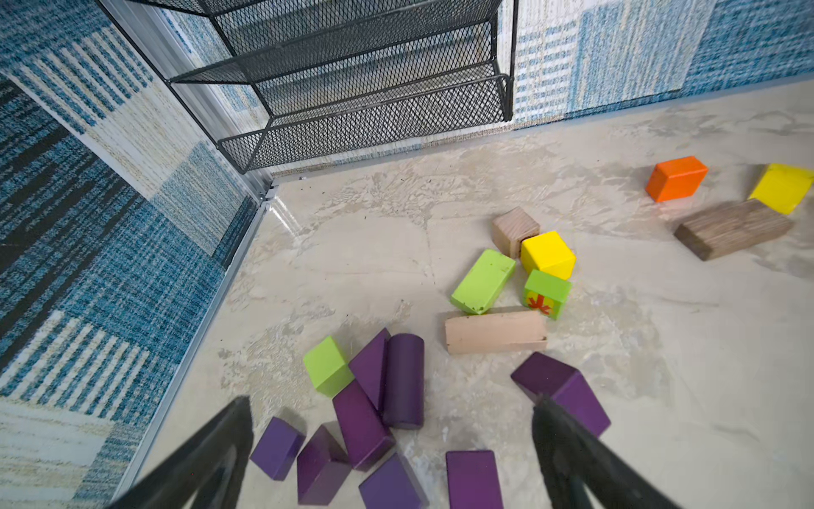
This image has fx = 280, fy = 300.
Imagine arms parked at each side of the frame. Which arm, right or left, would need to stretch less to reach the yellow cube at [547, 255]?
right
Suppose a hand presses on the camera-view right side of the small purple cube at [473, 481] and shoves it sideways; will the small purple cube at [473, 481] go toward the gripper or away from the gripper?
toward the gripper
